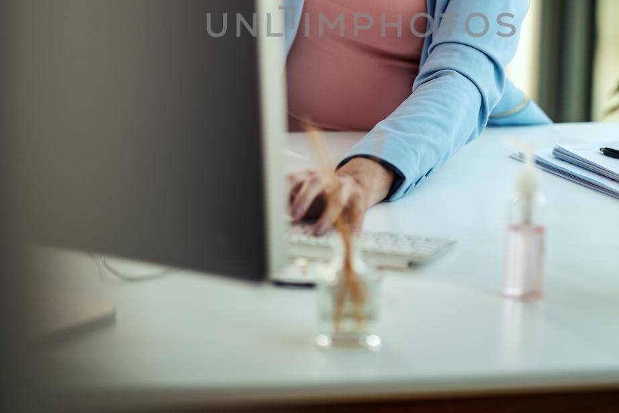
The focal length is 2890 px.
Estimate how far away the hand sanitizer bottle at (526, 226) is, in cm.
262.4
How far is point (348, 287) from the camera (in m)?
2.516
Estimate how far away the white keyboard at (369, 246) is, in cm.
272.6
